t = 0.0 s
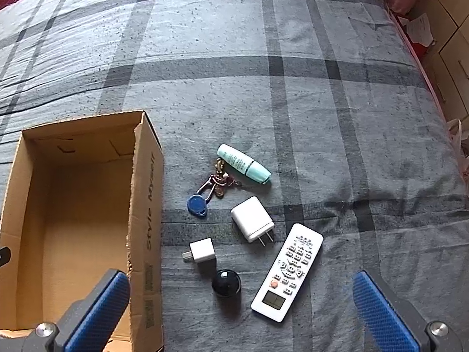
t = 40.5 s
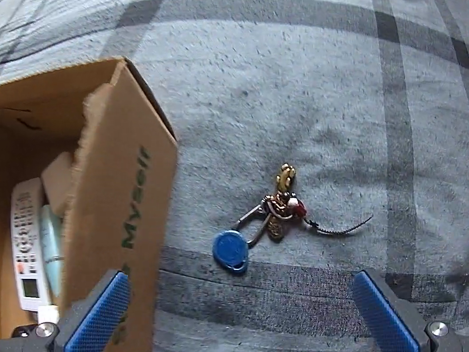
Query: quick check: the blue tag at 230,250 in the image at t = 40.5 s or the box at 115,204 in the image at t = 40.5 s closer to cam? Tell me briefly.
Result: Closer: the box
